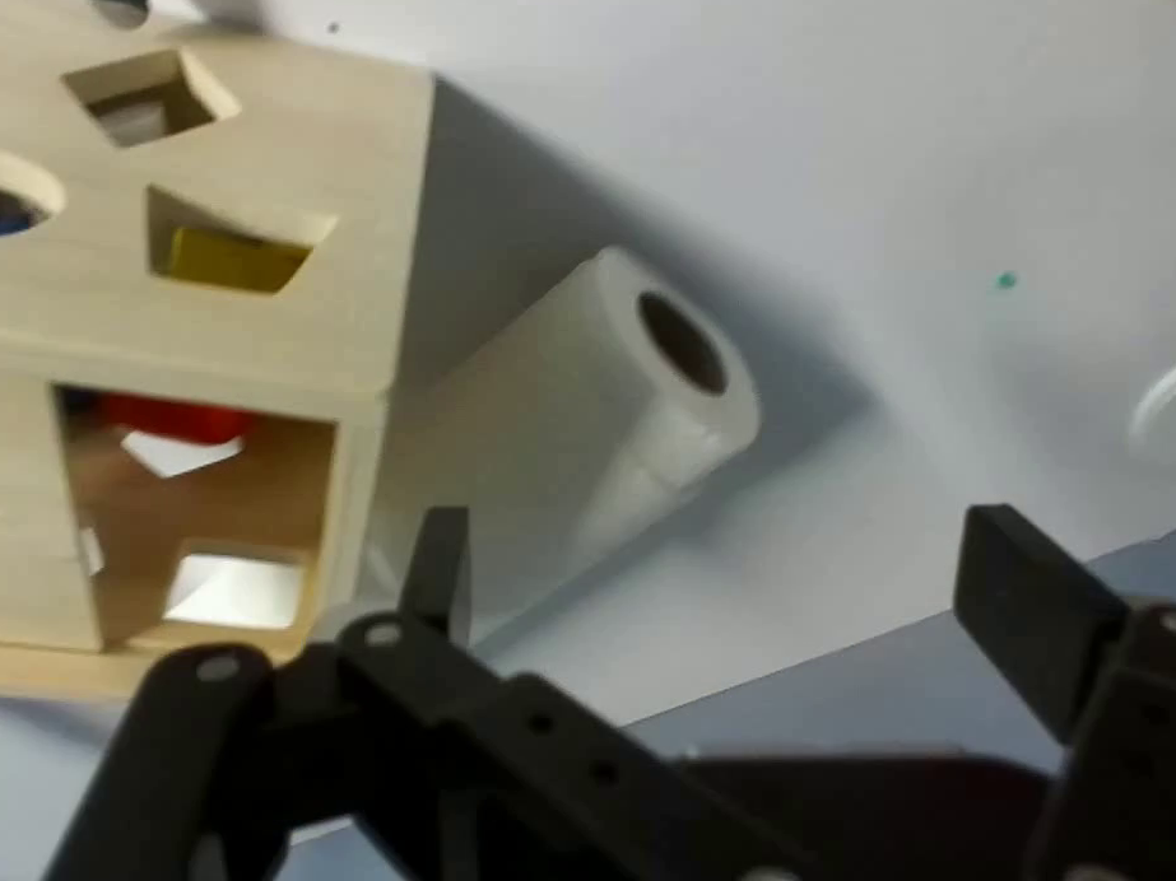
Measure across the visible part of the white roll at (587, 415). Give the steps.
Real size ≈ 15.2 cm
Edges: (378, 573), (713, 322)
Apparent size = √((713 - 378)² + (573 - 322)²) = 419 px
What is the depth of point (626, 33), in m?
0.275
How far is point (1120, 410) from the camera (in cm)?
40.1
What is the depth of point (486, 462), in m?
0.315
